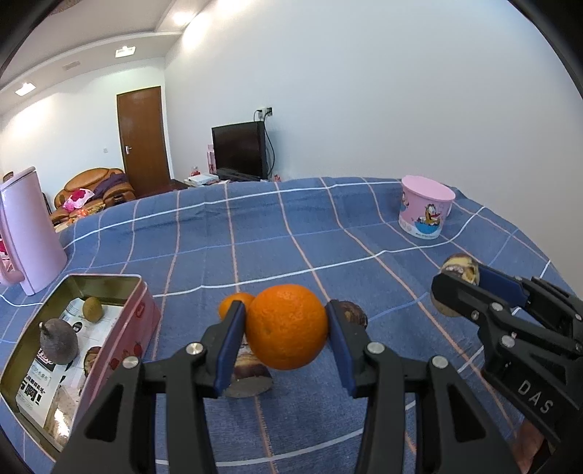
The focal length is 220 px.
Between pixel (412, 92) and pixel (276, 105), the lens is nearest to pixel (412, 92).
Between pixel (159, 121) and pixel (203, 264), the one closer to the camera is pixel (203, 264).
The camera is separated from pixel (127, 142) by 2.93 m.
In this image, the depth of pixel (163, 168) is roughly 3.67 m.
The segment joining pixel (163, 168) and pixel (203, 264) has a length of 4.37 m.
